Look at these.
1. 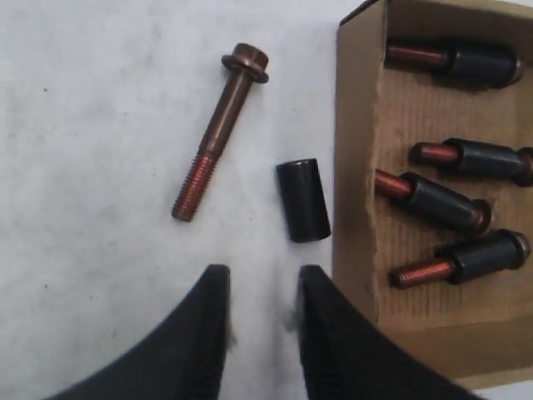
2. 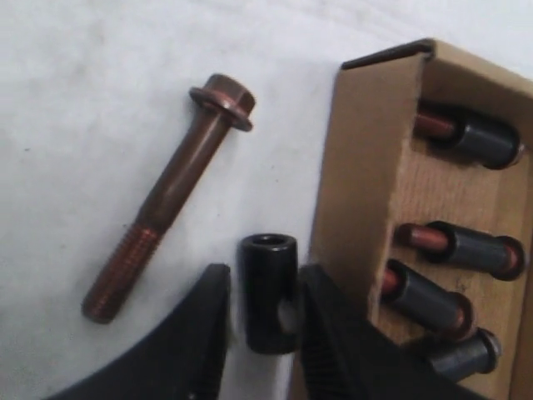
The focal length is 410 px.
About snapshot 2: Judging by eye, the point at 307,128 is 14cm from the camera.
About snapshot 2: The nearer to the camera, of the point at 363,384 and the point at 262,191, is the point at 363,384.
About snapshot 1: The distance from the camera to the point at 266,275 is 17cm.
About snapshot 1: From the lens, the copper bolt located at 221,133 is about 16cm away.
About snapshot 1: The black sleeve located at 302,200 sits 16cm from the camera.
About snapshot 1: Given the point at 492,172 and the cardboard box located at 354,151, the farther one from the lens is the point at 492,172.
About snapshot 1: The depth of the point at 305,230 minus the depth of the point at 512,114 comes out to -5cm.
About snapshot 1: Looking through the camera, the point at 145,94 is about 16cm away.
